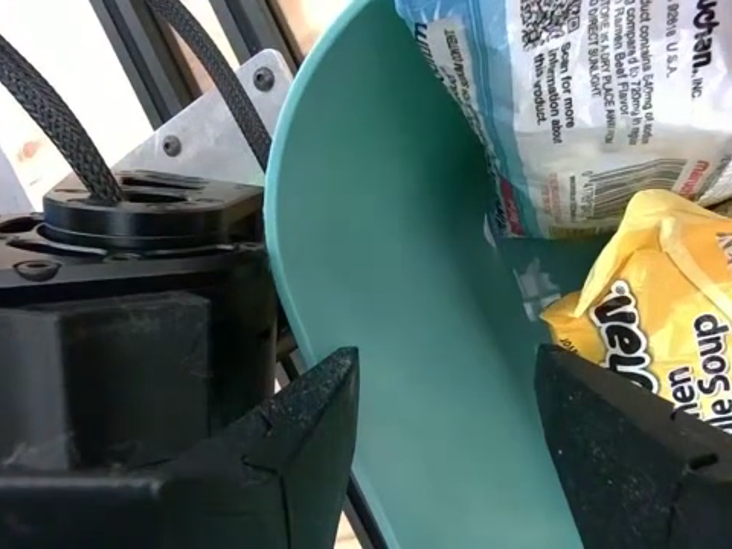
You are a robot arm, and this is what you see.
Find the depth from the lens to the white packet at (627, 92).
Close to 9.0 cm.
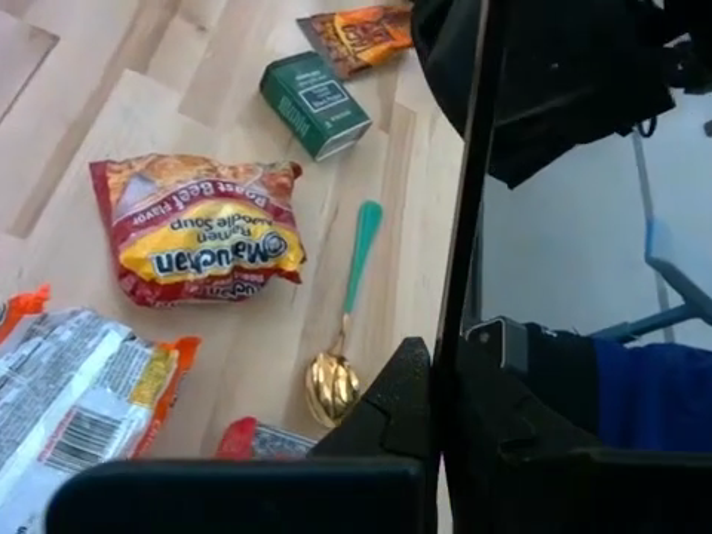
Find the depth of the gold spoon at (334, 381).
Close to 32.3 cm.
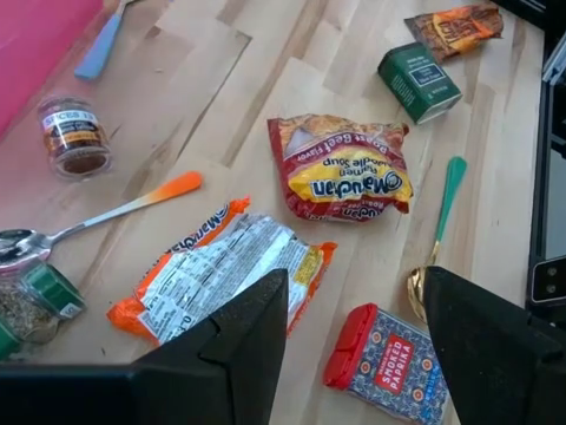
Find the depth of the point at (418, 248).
Close to 35.8 cm.
